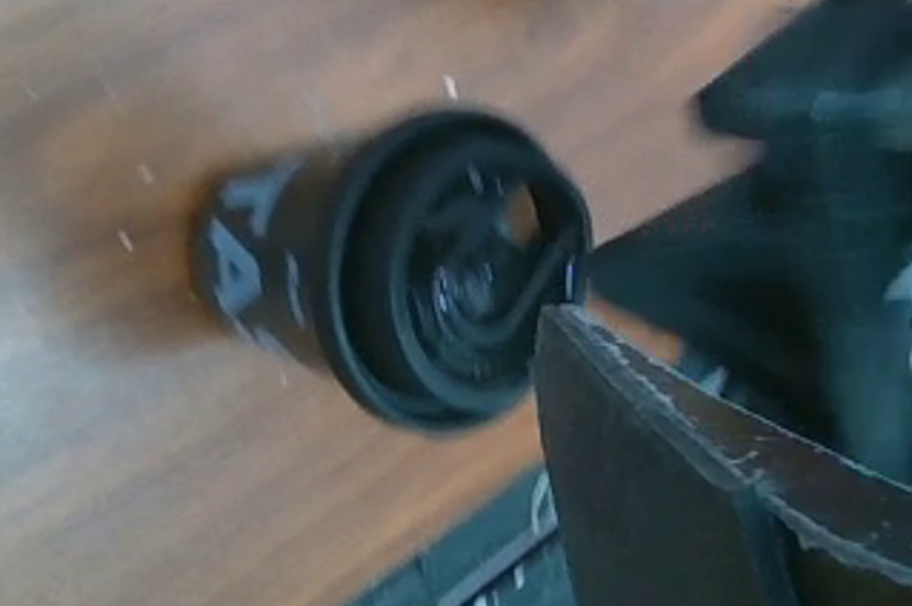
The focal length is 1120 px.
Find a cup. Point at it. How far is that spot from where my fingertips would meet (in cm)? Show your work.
Where the fingertips would meet: pixel (245, 322), depth ≈ 14.8 cm
Cup: pixel (393, 258), depth ≈ 27.3 cm
Ahead = object depth - fingertip depth = 27.3 - 14.8 = 12.5 cm
Right of the fingertips ≈ 2.9 cm
Down from the fingertips ≈ 0.5 cm
Total distance = √(ahead² + right² + down²) = √(12.5² + 2.9² + 0.5²) = 12.8 cm
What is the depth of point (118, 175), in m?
0.353
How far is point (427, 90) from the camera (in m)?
0.432
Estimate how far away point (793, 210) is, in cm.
18.9
